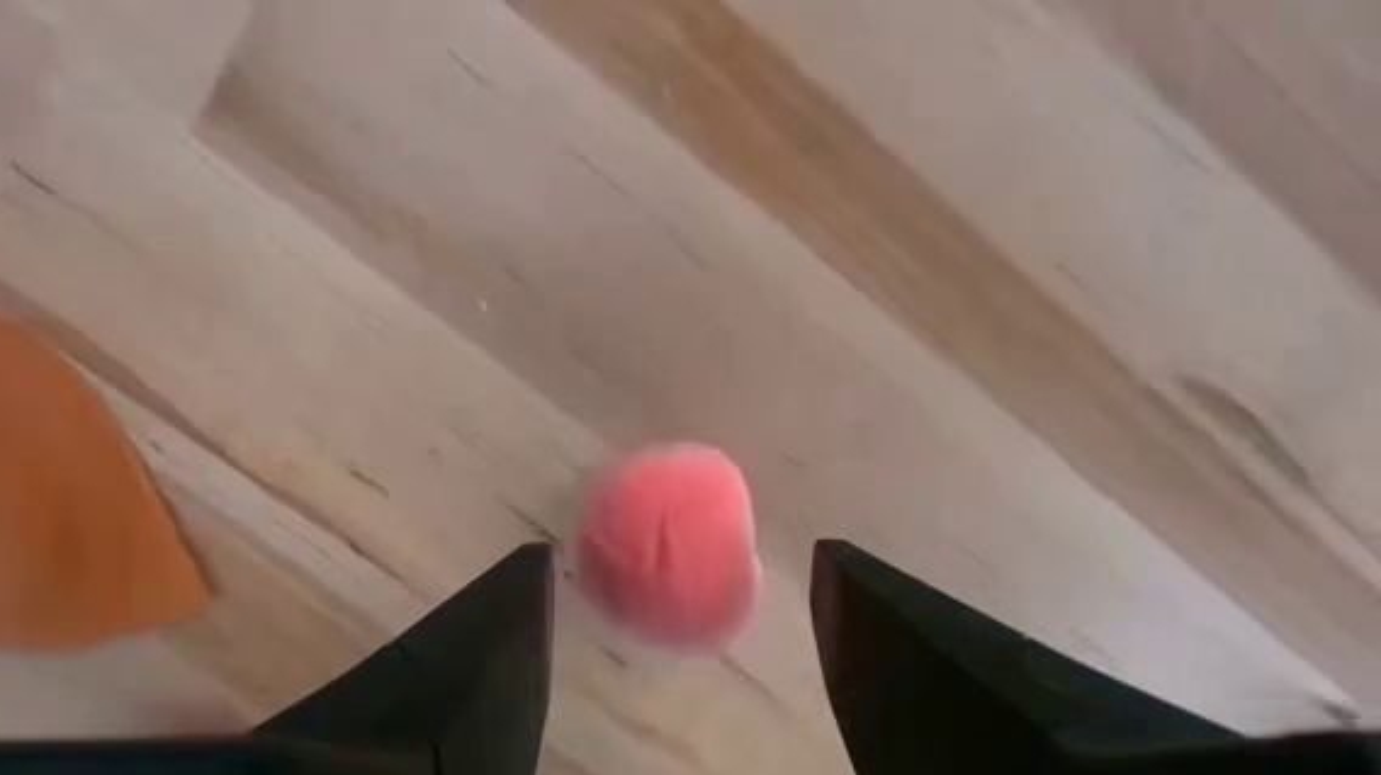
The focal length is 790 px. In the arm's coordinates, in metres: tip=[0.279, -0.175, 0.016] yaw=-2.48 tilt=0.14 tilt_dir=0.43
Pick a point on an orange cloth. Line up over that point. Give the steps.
Orange cloth: at (1, 530)
Going straight down, the gripper lands at: (701, 512)
Gap right in the picture ≈ -0.116 m
Gap up in the picture ≈ -0.004 m
Picture right, in the arm's axes = (cos(yaw), sin(yaw)) = (cos(-2.48), sin(-2.48)) = (-0.789, -0.614)
Picture up, in the arm's axes = (-sin(yaw), cos(yaw)) = (0.614, -0.789)
Move = gap right * picture right + gap up * picture up = -0.116 * (-0.789, -0.614) + (-0.004) * (0.614, -0.789) = (0.089, 0.074) m
New position = tip + move = (0.279, -0.175) + (0.089, 0.074) = (0.368, -0.101) m
Length of the move = sqrt(0.089^2 + 0.074^2) = 0.116 m
Lined up before moving (within 0.02 m)? 0.116 >= 0.02, so no
